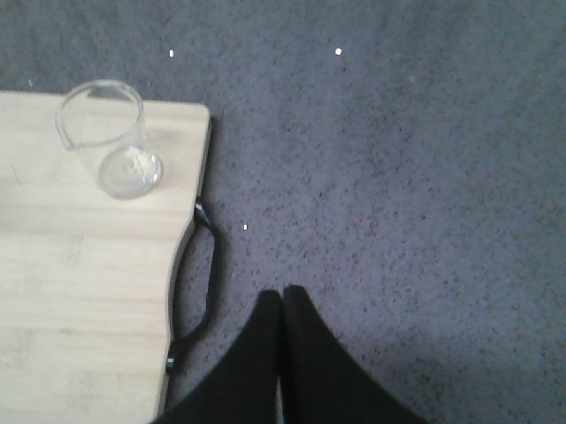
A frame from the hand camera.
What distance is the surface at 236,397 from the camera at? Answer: I'd say 2.7 inches.
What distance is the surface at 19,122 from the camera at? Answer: I'd say 12.9 inches.
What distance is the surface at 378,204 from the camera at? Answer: I'd say 12.8 inches.
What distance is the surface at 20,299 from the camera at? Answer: I'd say 10.1 inches.
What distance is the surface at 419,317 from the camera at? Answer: I'd say 11.0 inches.
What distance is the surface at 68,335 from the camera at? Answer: I'd say 9.7 inches.
